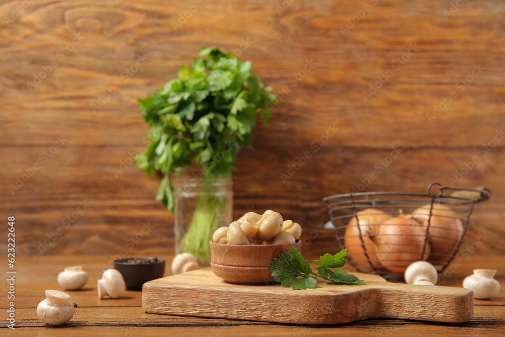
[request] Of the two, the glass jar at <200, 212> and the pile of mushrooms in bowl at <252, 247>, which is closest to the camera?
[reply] pile of mushrooms in bowl
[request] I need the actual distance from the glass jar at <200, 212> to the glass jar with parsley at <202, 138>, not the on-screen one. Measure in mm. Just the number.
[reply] 115
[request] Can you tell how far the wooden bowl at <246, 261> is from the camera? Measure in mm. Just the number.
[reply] 718
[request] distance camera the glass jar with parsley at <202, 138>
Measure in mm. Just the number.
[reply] 973
